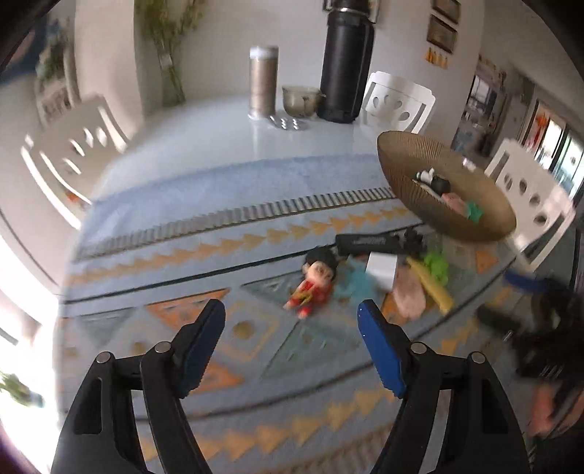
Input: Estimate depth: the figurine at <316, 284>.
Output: Looks like 7.4in.
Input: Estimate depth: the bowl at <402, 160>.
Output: Looks like 13.8in.
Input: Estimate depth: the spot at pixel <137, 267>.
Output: Looks like 7.9in.
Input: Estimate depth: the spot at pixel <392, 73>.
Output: Looks like 31.7in.
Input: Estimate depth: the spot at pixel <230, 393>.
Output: Looks like 5.5in.
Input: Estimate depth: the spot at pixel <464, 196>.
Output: Looks like 13.1in.
